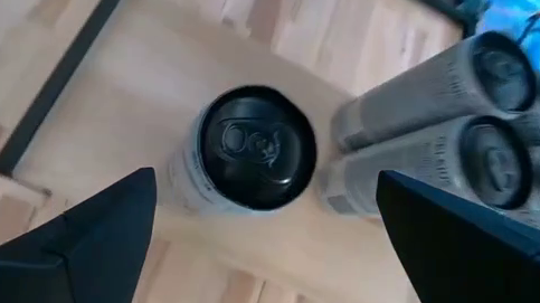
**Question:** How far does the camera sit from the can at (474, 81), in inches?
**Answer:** 8.3 inches.

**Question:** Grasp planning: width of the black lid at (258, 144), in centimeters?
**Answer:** 5.2 centimeters.

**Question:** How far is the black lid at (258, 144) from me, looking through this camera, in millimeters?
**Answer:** 154 millimeters.

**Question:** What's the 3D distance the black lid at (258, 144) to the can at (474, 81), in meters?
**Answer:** 0.145 meters.

